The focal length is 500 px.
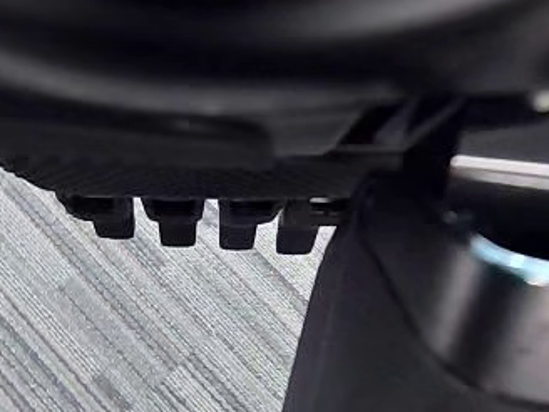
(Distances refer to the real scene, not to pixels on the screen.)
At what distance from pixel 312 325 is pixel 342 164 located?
0.022 metres

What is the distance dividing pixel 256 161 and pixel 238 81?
1.3cm

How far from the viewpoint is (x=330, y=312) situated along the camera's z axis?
0.062 metres

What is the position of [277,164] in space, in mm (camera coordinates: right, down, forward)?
(0, -5, 70)

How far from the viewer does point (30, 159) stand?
0.219 feet

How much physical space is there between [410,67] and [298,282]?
0.518 meters

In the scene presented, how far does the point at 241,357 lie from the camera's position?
0.509m

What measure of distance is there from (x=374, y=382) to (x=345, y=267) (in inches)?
0.54

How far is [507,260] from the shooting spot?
0.146 feet

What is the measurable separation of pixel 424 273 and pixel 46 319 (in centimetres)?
50.6

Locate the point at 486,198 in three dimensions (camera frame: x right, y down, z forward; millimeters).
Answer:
(21, 0, 54)

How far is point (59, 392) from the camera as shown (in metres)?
0.453

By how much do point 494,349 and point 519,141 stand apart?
0.022 metres

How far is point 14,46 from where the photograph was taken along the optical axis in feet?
0.151

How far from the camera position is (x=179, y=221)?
0.128 meters

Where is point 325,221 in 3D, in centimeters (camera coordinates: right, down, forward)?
(1.1, 0.4, 11.1)

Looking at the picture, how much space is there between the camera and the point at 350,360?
56 mm

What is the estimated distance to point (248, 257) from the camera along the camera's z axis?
1.829ft
